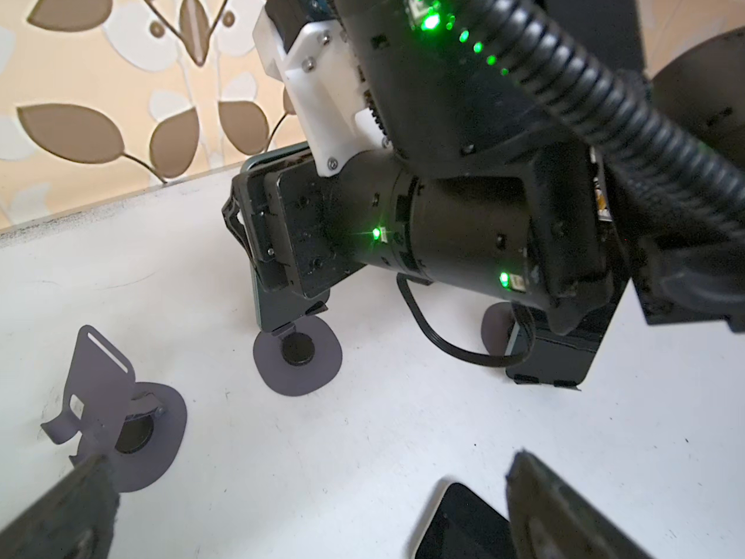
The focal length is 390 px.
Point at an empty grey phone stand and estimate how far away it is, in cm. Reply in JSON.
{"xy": [100, 388], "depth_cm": 26.1}
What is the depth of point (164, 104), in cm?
51.6
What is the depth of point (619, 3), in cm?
9.2
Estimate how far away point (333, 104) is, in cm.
20.4
